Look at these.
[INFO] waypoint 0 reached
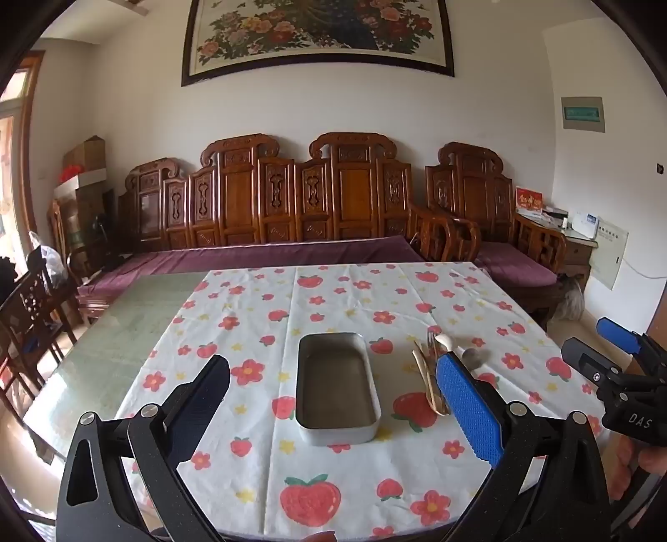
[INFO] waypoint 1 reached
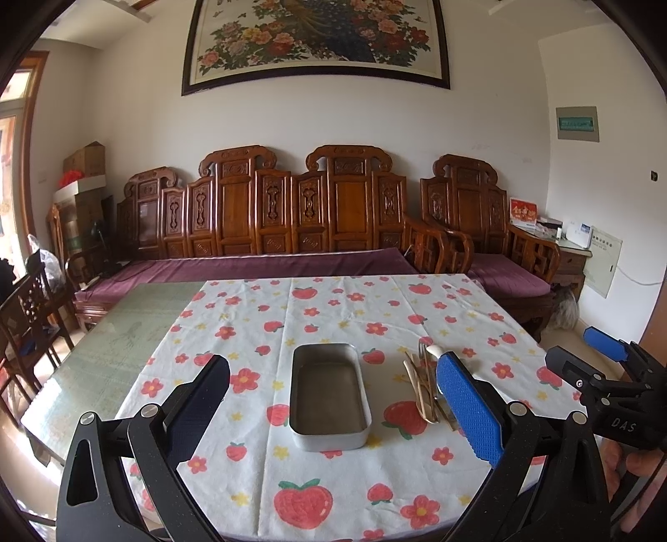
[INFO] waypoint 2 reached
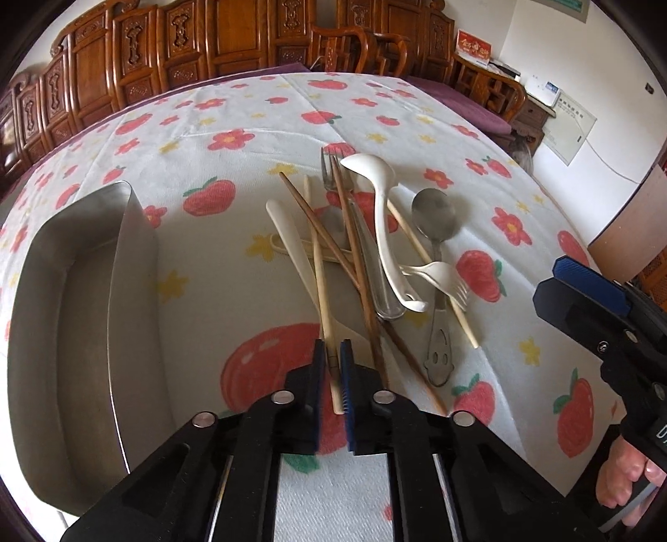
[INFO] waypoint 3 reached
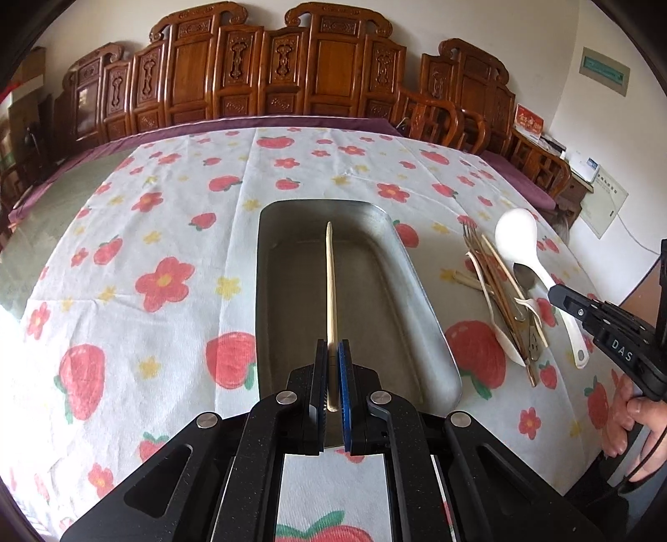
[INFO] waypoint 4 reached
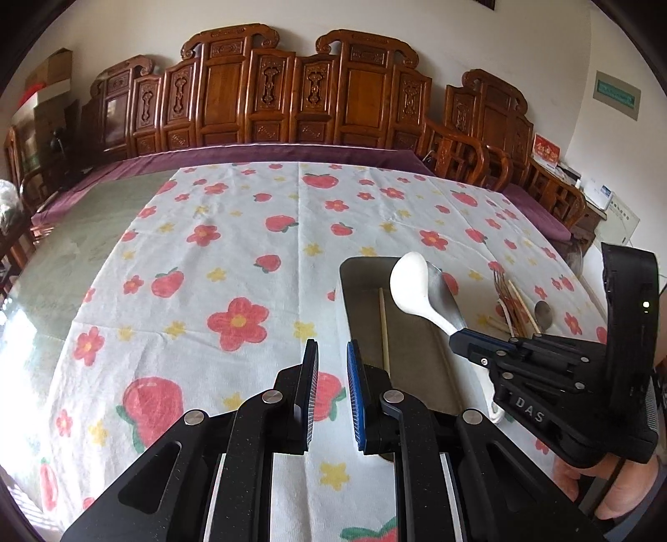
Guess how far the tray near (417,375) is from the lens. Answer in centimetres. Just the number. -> 24.6
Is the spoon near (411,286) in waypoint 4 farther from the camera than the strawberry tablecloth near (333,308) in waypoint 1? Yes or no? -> no
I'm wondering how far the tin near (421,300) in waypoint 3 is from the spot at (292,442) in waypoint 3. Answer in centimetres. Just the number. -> 15.1
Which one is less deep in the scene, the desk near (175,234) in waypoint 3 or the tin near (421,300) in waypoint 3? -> tin
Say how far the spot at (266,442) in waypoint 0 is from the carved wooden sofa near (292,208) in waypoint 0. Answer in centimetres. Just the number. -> 132.8
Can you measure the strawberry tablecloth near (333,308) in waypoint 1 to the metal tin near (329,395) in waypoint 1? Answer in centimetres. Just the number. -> 31.8
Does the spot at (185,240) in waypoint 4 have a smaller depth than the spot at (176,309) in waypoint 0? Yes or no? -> yes
